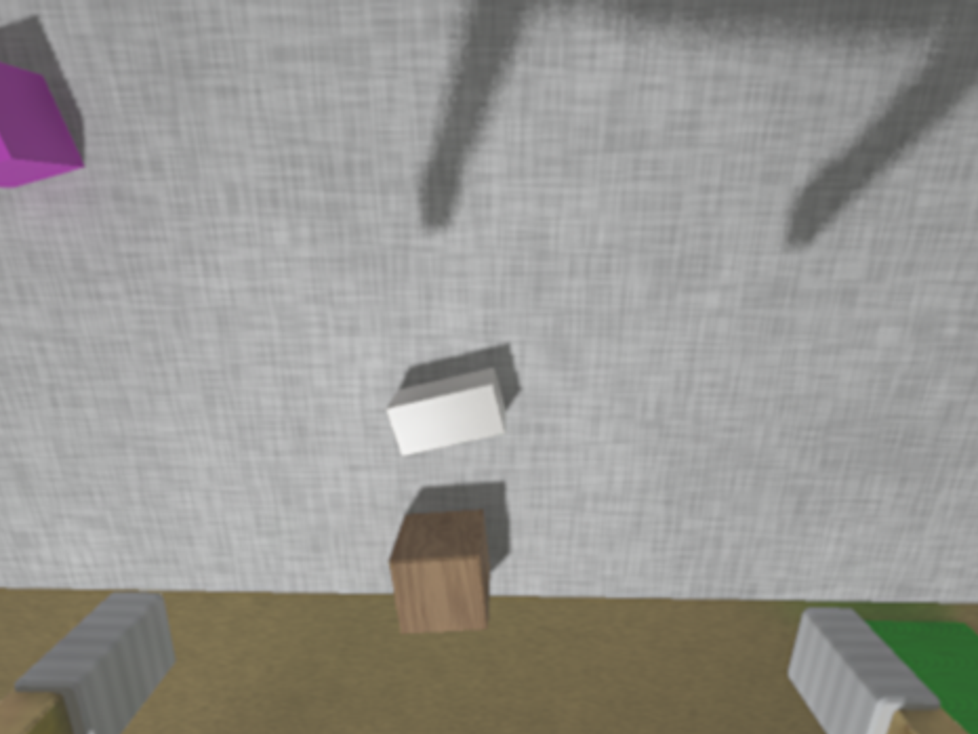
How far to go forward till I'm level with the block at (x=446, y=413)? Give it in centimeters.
10.8
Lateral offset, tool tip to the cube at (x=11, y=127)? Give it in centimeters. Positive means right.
-14.6
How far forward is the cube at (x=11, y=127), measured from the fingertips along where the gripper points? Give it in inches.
4.2
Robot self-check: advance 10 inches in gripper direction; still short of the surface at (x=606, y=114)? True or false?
False
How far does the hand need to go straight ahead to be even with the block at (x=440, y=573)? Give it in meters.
0.097
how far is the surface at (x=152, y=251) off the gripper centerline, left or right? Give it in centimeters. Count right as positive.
-12.6
